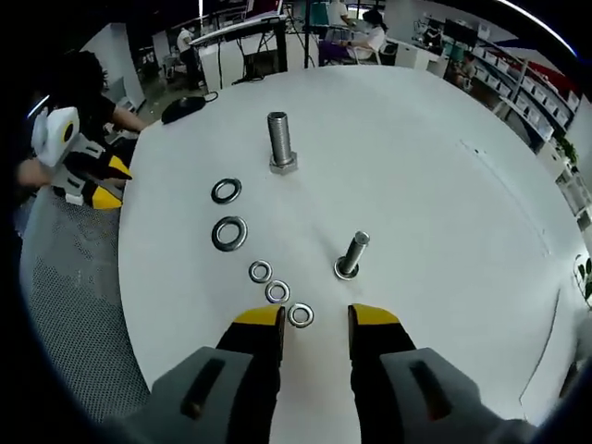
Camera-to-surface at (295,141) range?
roughly 9 inches
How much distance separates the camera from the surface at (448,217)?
roughly 7 inches
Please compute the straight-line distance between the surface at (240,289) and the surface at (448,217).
roughly 9 inches
